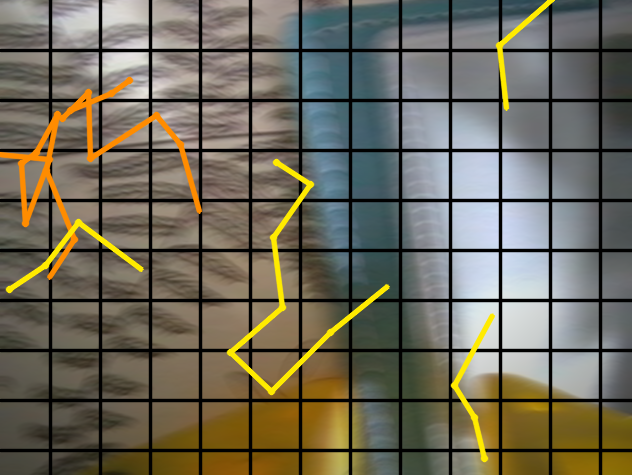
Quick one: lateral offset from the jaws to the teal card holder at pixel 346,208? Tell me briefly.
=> For the teal card holder at pixel 346,208: 0.010 meters left.
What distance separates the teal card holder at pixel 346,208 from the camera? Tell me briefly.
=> Maybe 0.091 meters.
